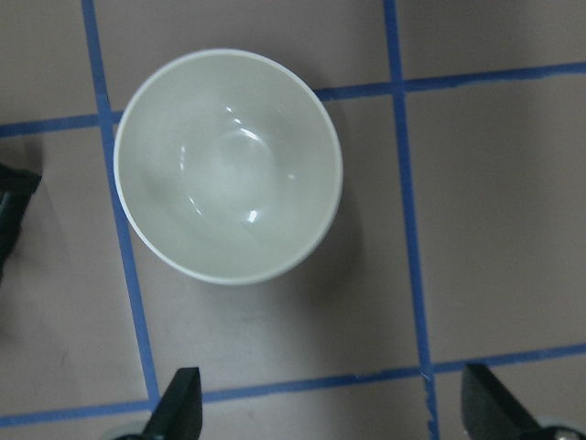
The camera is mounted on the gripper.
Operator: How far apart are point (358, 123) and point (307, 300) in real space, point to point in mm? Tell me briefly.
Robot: The Euclidean distance from point (358, 123) to point (307, 300) measures 155 millimeters.
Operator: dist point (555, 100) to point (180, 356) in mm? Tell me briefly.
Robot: As the crow flies, point (555, 100) to point (180, 356) is 382 millimeters.
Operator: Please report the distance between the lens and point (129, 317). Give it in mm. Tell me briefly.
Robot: Along the camera's viewing axis, point (129, 317) is 361 millimeters out.
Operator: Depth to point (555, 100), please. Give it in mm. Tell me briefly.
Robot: Looking through the camera, point (555, 100) is about 349 millimeters away.
